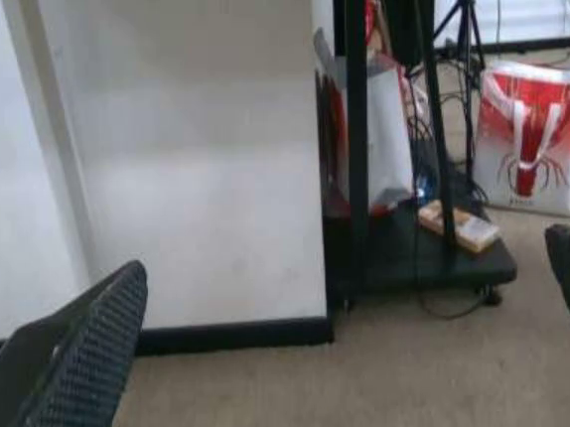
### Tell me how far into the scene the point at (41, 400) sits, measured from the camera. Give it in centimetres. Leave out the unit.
7.5

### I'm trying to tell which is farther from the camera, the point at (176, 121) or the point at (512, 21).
point at (512, 21)

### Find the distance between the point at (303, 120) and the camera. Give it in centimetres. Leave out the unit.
84.7

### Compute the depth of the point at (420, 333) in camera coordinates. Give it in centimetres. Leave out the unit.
98.7

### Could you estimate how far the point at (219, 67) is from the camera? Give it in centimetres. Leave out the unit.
81.9

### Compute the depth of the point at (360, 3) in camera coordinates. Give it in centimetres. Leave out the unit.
88.8

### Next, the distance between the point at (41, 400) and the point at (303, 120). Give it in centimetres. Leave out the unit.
78.8

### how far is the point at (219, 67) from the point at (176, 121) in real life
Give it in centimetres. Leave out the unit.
10.7

